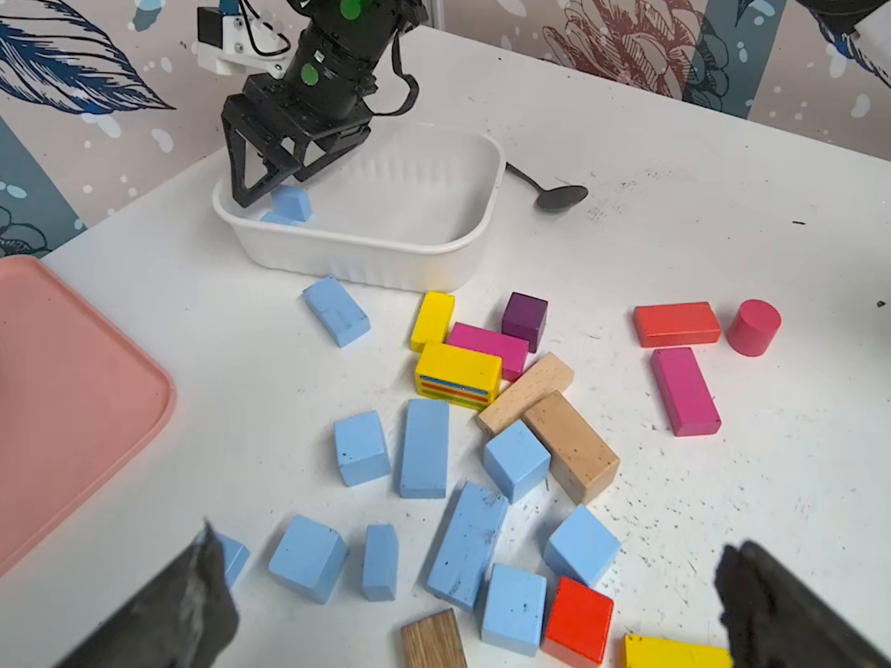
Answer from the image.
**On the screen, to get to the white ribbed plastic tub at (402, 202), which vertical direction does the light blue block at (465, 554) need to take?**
up

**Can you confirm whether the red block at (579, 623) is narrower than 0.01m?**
no

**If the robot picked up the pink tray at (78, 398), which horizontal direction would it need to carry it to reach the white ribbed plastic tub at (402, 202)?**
right

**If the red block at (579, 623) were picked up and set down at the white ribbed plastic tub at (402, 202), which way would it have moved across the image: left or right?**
left

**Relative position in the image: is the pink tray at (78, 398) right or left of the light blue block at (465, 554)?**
left

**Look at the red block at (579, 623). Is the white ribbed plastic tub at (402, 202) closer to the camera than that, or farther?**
farther

